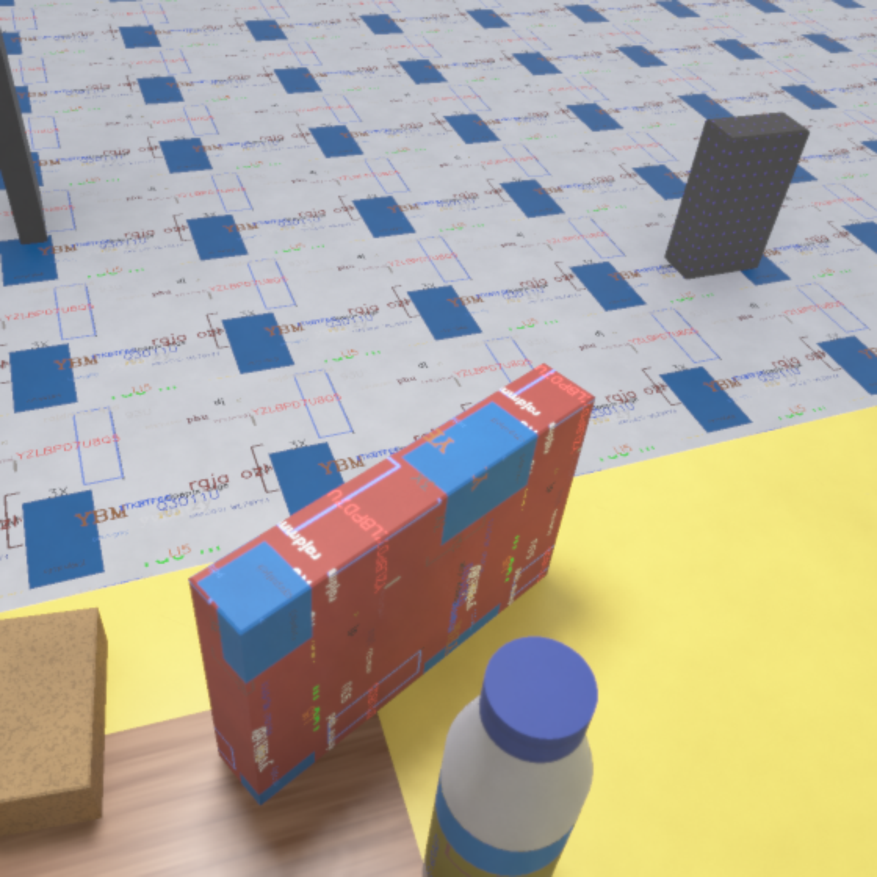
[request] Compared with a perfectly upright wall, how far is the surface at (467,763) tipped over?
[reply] 19°
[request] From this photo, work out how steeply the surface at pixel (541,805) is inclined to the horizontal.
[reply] 71°
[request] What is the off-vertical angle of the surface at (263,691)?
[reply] 0°
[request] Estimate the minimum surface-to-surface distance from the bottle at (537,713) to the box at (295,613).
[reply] 0.05 m
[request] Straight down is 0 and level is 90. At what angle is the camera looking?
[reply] 46°
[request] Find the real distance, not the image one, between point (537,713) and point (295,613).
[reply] 0.08 m
